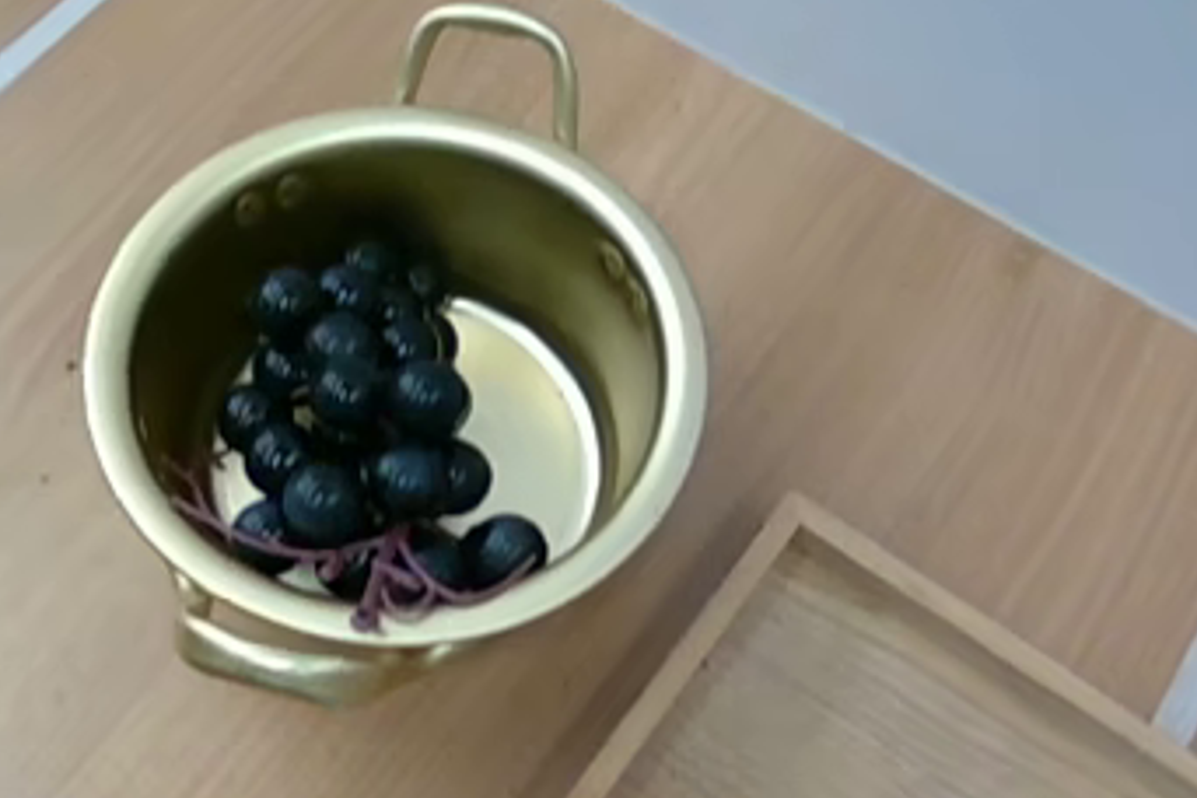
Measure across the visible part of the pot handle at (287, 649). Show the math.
Physical span ≈ 5.5 cm
Edge pixels: (175, 621), (406, 680)
Span in pixels = √((406 - 175)² + (680 - 621)²) = 238 px
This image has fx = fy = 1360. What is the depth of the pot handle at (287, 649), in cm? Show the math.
Distance from the camera = focal length × physical span / span in pixels = 1360 × 5.5 / 238 = 31.4 cm
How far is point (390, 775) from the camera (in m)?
0.39
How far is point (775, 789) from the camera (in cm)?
37.8
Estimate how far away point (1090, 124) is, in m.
0.42
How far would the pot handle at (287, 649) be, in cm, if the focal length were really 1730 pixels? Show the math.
Distance from the camera = focal length × physical span / span in pixels = 1730 × 5.5 / 238 = 40.0 cm
